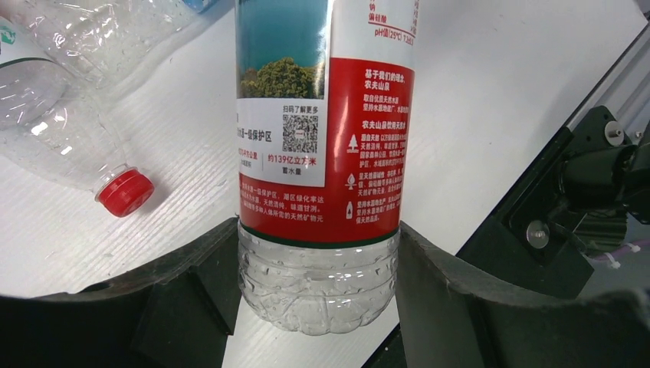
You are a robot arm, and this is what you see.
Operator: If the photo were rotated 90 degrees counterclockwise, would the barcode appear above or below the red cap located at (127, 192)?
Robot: above
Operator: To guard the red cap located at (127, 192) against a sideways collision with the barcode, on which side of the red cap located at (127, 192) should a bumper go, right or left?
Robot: right
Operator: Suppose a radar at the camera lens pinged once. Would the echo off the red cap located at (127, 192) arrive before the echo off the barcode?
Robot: no
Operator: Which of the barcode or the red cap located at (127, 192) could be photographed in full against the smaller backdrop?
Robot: the barcode
